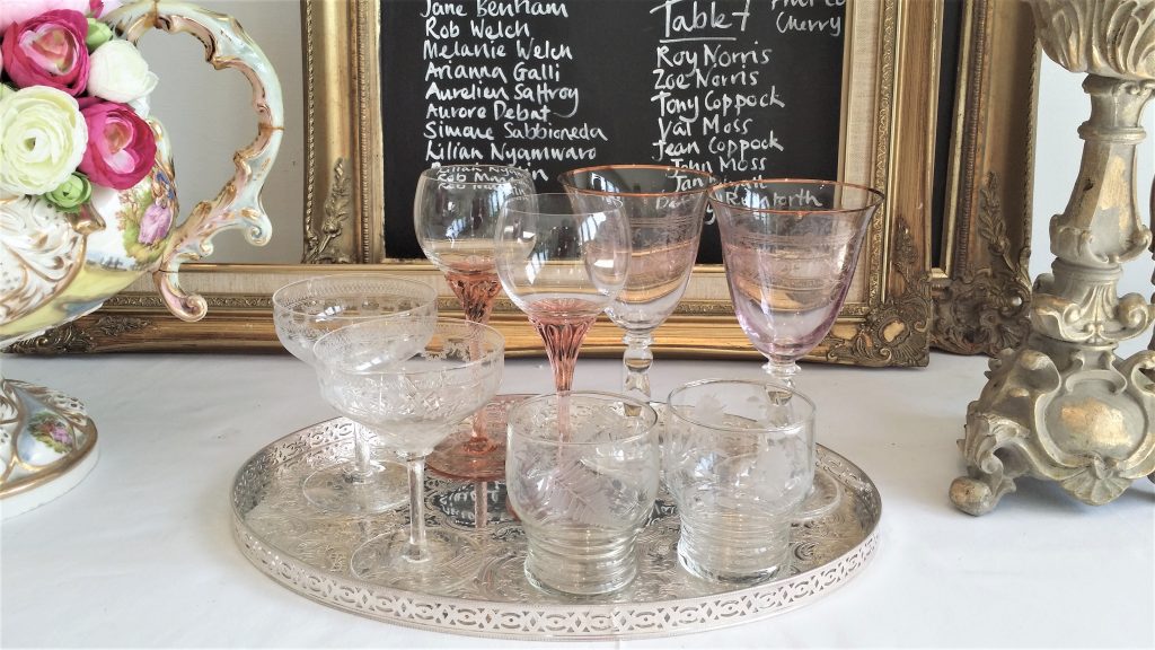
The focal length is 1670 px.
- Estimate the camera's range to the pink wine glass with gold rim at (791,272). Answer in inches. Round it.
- I'd say 35 inches.
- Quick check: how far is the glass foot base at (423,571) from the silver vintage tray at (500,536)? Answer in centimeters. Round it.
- It's about 5 centimeters.
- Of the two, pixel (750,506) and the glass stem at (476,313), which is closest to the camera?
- Pixel (750,506), it seems.
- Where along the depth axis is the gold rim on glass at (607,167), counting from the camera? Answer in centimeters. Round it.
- Maybe 97 centimeters.
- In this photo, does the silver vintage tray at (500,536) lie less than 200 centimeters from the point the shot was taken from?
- yes
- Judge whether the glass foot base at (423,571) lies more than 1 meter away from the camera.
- no
